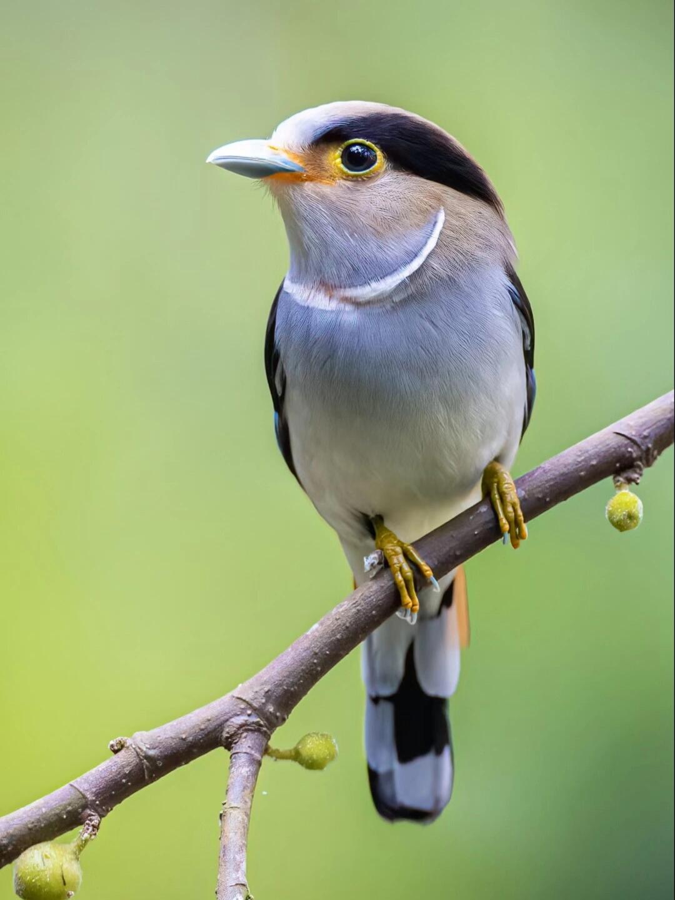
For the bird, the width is 6 cm.
